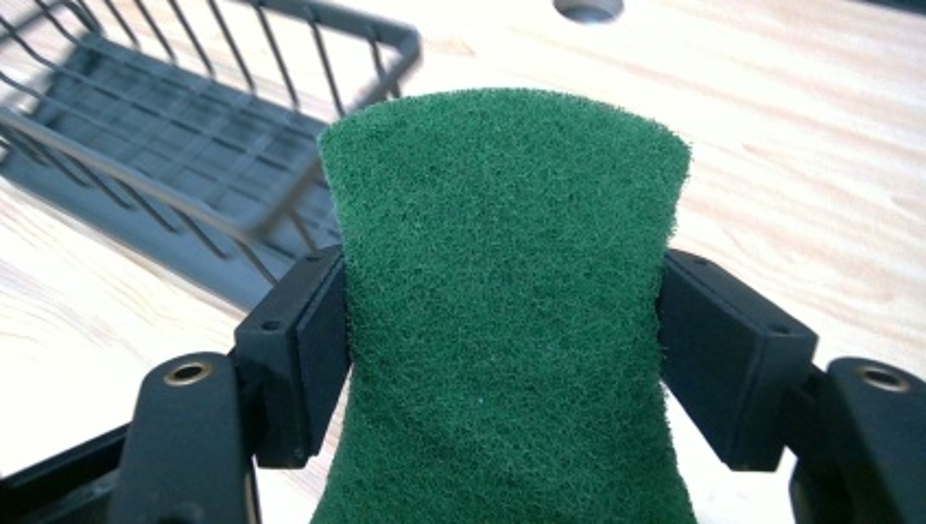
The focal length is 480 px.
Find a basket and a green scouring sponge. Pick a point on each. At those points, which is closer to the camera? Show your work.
Basket: pixel (171, 97), depth: about 25.1 cm
Green scouring sponge: pixel (505, 188), depth: about 7.8 cm
Depths: 7.8 < 25.1
Closer: green scouring sponge
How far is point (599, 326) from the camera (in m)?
0.079
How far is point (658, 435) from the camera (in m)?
0.083
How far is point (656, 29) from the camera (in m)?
0.320
